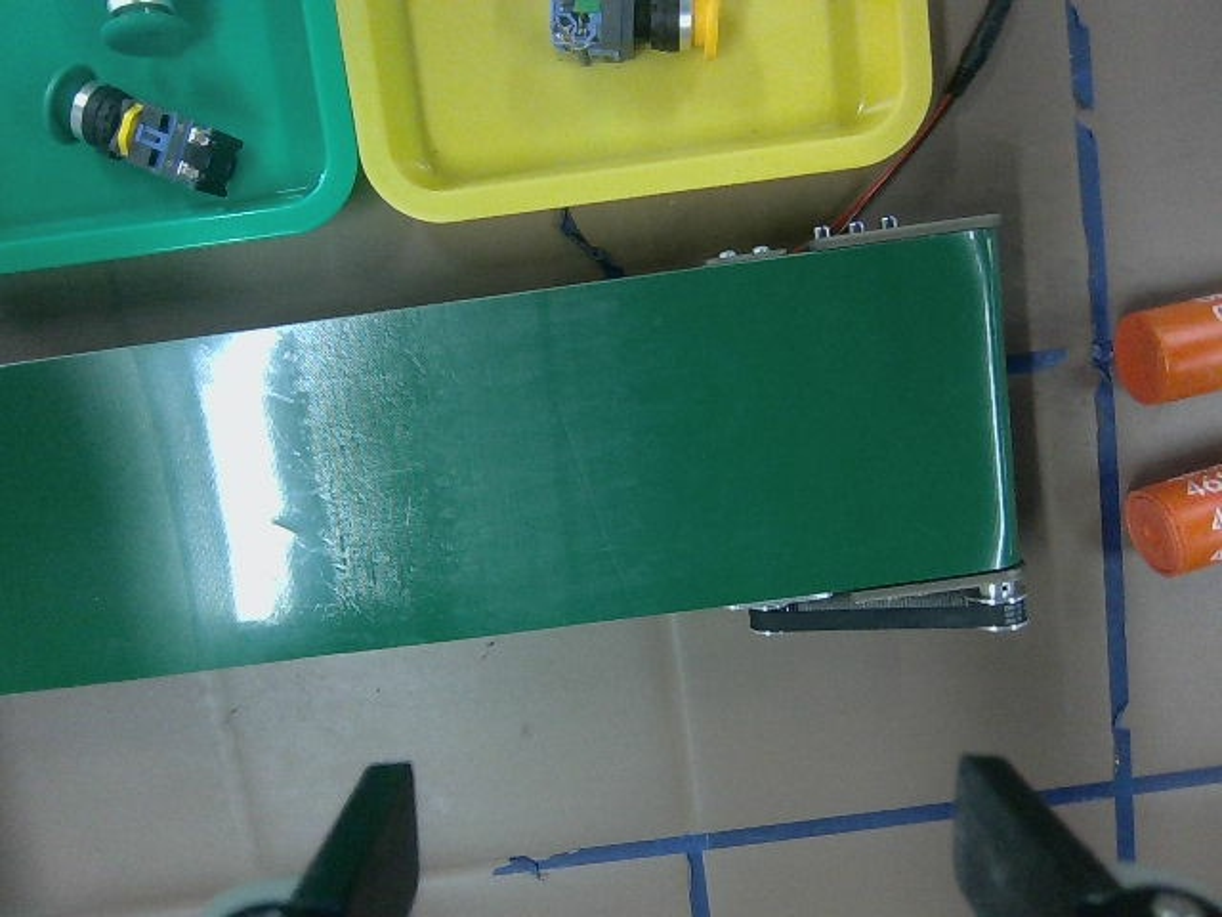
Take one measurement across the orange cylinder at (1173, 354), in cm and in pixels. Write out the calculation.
Real size ≈ 4.6 cm
Edge pixels: (1163, 306), (1183, 397)
Apparent size = sqrt((1183 - 1163)^2 + (397 - 306)^2) = 93 px
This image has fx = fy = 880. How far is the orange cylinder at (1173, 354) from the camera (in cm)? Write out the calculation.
Distance = focal length * real size / apparent size = 880 * 4.6 / 93 = 43.5 cm
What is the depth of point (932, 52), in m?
0.433
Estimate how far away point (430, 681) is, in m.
0.480
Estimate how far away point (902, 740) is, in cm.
48.6
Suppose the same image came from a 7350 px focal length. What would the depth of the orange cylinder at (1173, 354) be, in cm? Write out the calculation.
Distance = focal length * real size / apparent size = 7350 * 4.6 / 93 = 363.5 cm
